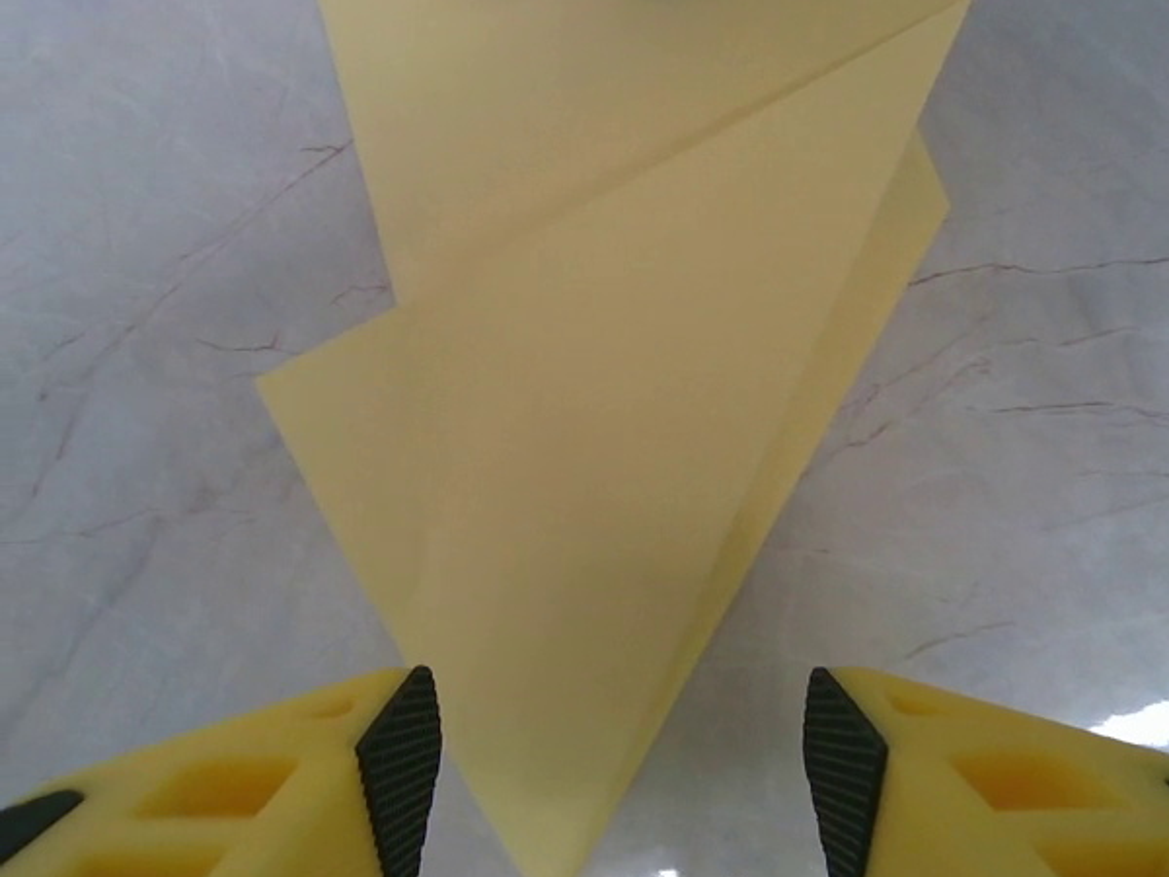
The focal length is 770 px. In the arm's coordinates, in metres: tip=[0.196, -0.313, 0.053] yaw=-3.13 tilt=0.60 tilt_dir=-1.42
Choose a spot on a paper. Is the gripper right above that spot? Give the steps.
Paper: at (626, 435)
Going straight down, the gripper lands at: (638, 657)
Offset right in the picture ≈ -0.002 m
Offset up in the picture ≈ 0.038 m
Picture right, in the arm's axes = (cos(yaw), sin(yaw)) = (cos(-3.13), sin(-3.13)) = (-1.000, -0.012)
Picture up, in the arm's axes = (-sin(yaw), cos(yaw)) = (0.012, -1.000)
Move = offset right · picture right + offset up · picture up = -0.002 · (-1.000, -0.012) + 0.038 · (0.012, -1.000) = (0.002, -0.038) m
New position = tip + move = (0.196, -0.313) + (0.002, -0.038) = (0.198, -0.351) m
Length of the move = √(0.002² + (-0.038)²) = 0.038 m
Lined up (within 0.02 m)? 0.038 ≥ 0.02, so no
